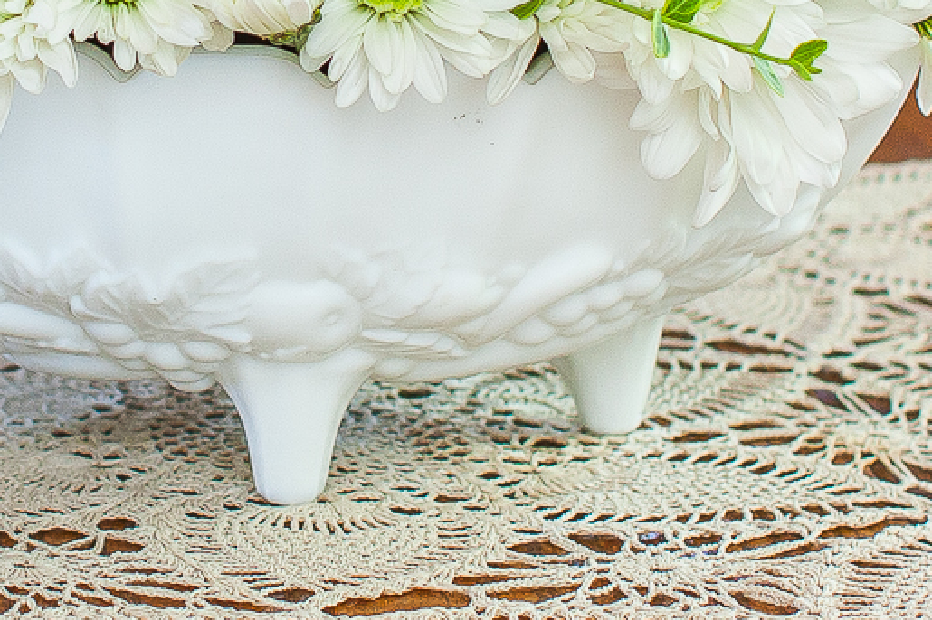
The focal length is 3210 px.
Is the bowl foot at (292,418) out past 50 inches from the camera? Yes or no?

No.

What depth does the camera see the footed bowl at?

Approx. 27.8 inches.

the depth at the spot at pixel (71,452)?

Approx. 31.2 inches.

